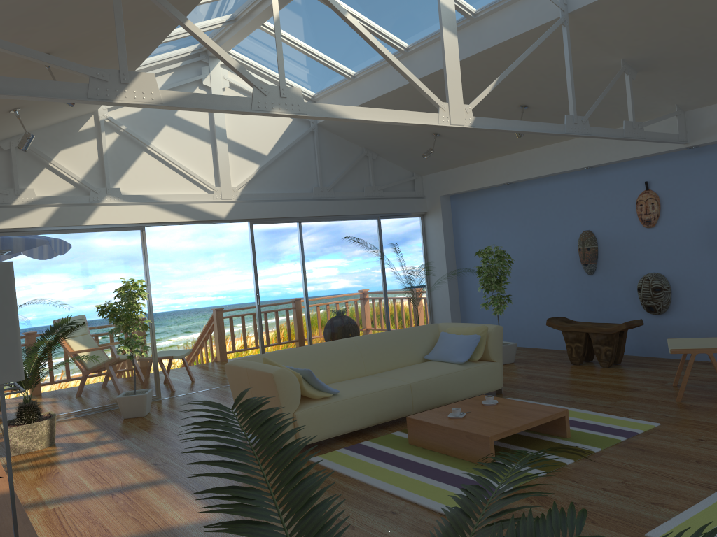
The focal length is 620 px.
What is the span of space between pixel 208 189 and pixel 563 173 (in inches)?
170

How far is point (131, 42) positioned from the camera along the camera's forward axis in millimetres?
4586

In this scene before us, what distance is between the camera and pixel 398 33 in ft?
21.2

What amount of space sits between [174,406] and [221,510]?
568cm

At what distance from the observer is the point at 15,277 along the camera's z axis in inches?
247

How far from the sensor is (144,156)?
23.1 feet

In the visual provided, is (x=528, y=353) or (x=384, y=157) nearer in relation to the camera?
(x=528, y=353)

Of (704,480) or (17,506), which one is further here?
(704,480)

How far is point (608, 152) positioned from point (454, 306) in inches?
128

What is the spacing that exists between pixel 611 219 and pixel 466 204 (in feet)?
7.56

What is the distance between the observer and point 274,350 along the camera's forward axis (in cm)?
787

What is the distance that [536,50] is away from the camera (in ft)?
18.8

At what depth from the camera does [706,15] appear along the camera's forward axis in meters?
4.82

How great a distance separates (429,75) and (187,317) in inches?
360

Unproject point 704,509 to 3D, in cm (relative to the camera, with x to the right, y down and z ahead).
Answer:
(168, 117, 302)

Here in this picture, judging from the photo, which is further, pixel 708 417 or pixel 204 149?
pixel 204 149

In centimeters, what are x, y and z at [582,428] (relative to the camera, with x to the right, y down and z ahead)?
(162, 115, 448)

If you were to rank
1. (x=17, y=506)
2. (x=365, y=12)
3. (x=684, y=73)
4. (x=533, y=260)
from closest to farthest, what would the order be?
(x=17, y=506), (x=684, y=73), (x=365, y=12), (x=533, y=260)

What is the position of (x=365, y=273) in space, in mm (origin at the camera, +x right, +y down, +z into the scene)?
(94, 74, 8741)

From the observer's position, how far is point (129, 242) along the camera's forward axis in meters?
6.94

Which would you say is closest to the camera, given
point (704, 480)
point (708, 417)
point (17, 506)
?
point (17, 506)

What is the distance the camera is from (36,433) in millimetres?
5278

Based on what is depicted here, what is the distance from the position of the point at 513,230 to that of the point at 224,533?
6079 millimetres
